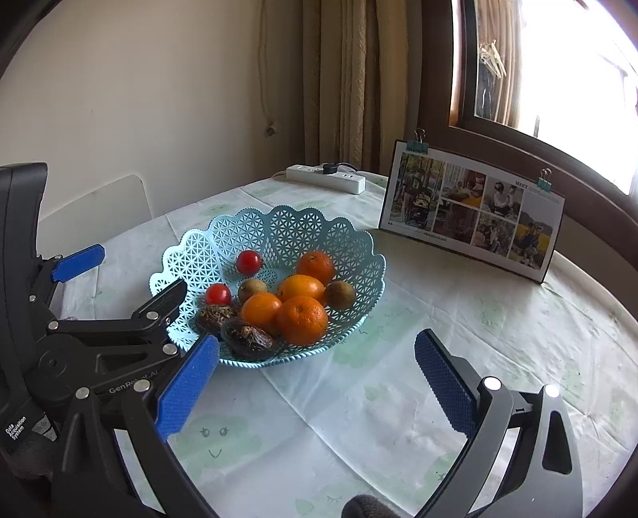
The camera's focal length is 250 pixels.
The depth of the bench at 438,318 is 22.5 cm.
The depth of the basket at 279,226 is 30.0 cm.
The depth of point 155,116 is 49.7 cm.
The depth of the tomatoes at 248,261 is 26.2 cm.
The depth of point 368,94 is 62.1 cm.
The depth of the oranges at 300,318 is 17.2 cm.
